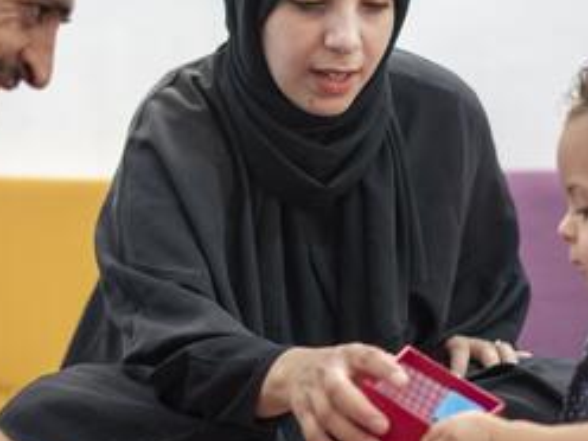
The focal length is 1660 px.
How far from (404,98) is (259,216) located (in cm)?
31

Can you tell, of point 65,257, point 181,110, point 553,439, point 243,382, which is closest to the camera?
point 553,439

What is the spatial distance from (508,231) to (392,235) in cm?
25

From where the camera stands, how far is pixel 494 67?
3486 mm

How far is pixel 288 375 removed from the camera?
1819mm

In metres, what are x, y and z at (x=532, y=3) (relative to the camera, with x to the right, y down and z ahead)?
(0.50, -0.45, 3.49)

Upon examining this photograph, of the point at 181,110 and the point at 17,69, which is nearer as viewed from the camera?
the point at 17,69

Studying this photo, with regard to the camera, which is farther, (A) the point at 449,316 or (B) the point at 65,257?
(B) the point at 65,257

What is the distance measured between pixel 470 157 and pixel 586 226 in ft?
2.61

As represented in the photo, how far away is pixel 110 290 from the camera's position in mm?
2158

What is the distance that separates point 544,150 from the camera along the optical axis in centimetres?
347

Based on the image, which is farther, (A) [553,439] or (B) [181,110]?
(B) [181,110]

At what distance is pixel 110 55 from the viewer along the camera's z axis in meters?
3.44

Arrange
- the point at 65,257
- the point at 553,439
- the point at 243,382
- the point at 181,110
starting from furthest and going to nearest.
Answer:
the point at 65,257 > the point at 181,110 > the point at 243,382 > the point at 553,439

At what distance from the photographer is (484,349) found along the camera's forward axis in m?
2.21

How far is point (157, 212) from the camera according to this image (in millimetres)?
2141

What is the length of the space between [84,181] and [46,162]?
8.8 inches

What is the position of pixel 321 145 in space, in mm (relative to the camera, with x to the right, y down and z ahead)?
(36, -99, 2211)

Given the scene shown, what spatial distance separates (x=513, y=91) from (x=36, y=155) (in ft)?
3.27

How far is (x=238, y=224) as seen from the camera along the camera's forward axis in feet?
7.24

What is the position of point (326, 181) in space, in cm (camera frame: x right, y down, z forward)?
(4, -5, 223)

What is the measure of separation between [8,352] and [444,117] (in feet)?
3.71

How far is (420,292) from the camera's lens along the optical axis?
2.27 metres
